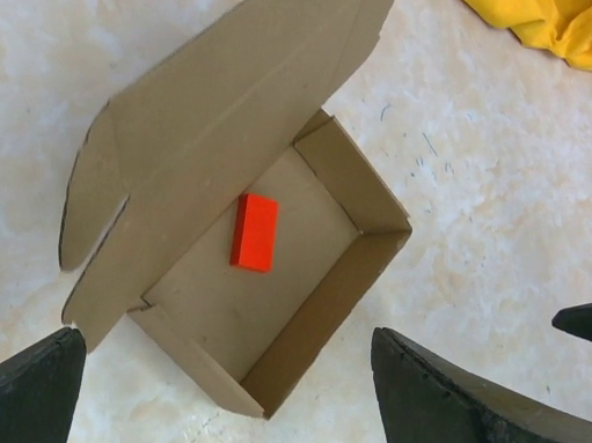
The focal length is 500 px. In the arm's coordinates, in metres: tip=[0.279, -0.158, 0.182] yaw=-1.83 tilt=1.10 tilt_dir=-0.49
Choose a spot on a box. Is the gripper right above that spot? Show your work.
Box: pixel (216, 131)
Where the gripper would land: (110, 354)
Offset right in the picture ≈ 0.014 m
Offset up in the picture ≈ 0.088 m
Picture right, in the arm's axes = (cos(yaw), sin(yaw)) = (cos(-1.83), sin(-1.83)) = (-0.256, -0.967)
Picture up, in the arm's axes = (-sin(yaw), cos(yaw)) = (0.967, -0.256)
Move = offset right × picture right + offset up × picture up = 0.014 × (-0.256, -0.967) + 0.088 × (0.967, -0.256) = (0.082, -0.036) m
Target = tip + move = (0.279, -0.158) + (0.082, -0.036) = (0.361, -0.194) m
Distance to move = √(0.082² + (-0.036)²) = 0.090 m
Lined up (within 0.02 m)? 0.090 ≥ 0.02, so no
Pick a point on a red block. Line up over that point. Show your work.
Red block: pixel (253, 244)
Where the gripper would land: (110, 354)
Offset right in the picture ≈ 0.089 m
Offset up in the picture ≈ 0.074 m
Picture right, in the arm's axes = (cos(yaw), sin(yaw)) = (cos(-1.83), sin(-1.83)) = (-0.256, -0.967)
Picture up, in the arm's axes = (-sin(yaw), cos(yaw)) = (0.967, -0.256)
Move = offset right × picture right + offset up × picture up = 0.089 × (-0.256, -0.967) + 0.074 × (0.967, -0.256) = (0.049, -0.105) m
Target = tip + move = (0.279, -0.158) + (0.049, -0.105) = (0.328, -0.263) m
Distance to move = √(0.049² + (-0.105)²) = 0.116 m
Lined up before the move (within 0.02 m)? 0.116 ≥ 0.02, so no
